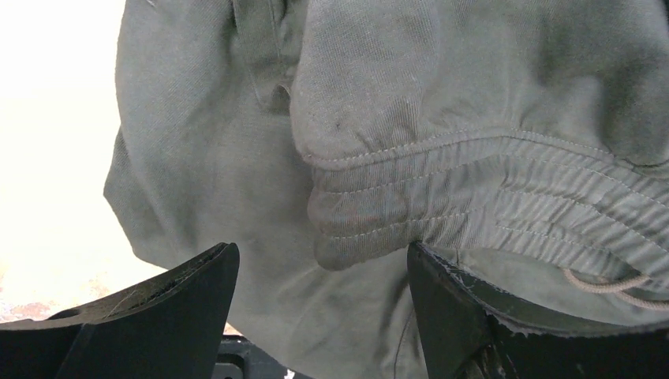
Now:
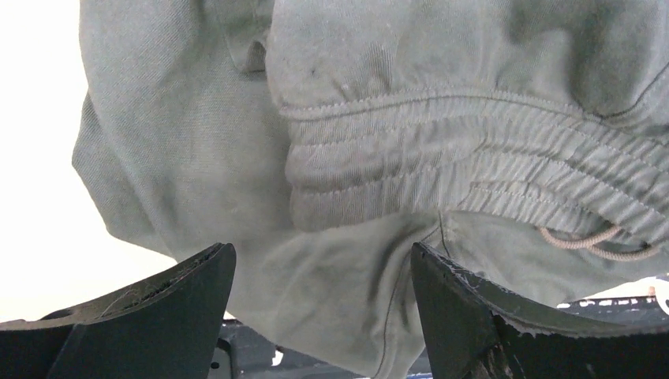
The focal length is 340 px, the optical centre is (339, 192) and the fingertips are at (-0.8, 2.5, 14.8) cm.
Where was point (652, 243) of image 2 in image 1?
out of view
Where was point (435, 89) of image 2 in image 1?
[466, 132]
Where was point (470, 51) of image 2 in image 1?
[496, 93]
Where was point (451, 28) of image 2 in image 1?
[478, 70]
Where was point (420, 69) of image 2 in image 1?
[450, 112]
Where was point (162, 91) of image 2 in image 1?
[188, 128]
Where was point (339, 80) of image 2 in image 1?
[363, 133]
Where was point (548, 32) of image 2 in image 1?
[578, 78]
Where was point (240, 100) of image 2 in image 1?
[262, 134]
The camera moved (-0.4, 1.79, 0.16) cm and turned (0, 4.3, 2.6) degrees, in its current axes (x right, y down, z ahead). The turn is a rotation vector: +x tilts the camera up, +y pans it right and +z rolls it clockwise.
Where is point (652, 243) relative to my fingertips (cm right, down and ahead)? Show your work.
Match in image 1: out of view, so can't triangulate
Depth ≈ 18.5 cm
Right of the camera ≈ 17.3 cm
Down from the camera ≈ 2.8 cm
Offset = (right, down, depth) - fingertips = (17.3, 2.8, 18.5) - (-0.8, 2.5, 14.8) = (18.1, 0.3, 3.7) cm
If I closed now, would that point be between the fingertips? no
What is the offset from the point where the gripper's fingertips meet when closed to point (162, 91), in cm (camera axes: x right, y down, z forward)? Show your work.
Match in image 1: (188, 128)
Lens distortion: small
Without the rotation = (188, 128) rotated by (0, -4.3, -2.6) degrees = (153, 133)
Parallax in y = 133 - 91 = 42 px
Pixels from centre = 133 - 192 = -59 px
Depth = (focal length · move down - pixels from centre · move ahead) / parallax = (340 · 1.79 - (-59) · 0.16) / 42 = (608.6 - (-9.44)) / 42 = 618.04 / 42 = 14.7 cm
Right of the camera ≈ -7.8 cm
Down from the camera ≈ -4.4 cm
Offset = (right, down, depth) - fingertips = (-7.8, -4.4, 14.7) - (-0.8, 2.5, 14.8) = (-7.0, -6.9, -0.1) cm
If I closed now, would that point be between the fingertips? no
